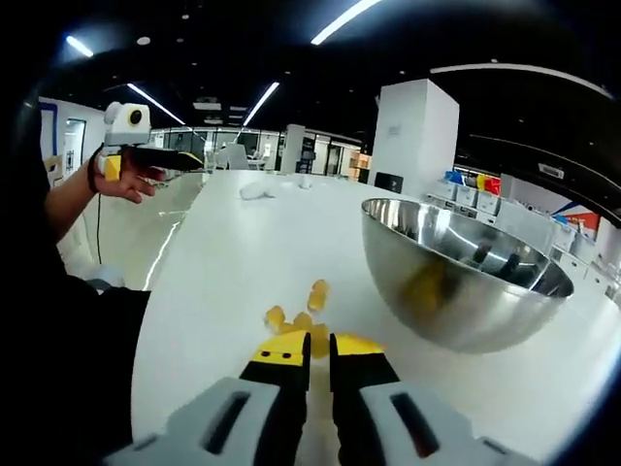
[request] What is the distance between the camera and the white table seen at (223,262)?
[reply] 0.211 m.
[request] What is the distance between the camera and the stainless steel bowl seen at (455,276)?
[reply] 0.070 m.
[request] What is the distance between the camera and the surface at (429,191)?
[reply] 2.794 m.
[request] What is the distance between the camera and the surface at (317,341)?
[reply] 0.128 m.
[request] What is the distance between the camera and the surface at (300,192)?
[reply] 0.739 m.
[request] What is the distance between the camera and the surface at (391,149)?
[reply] 2.955 m.
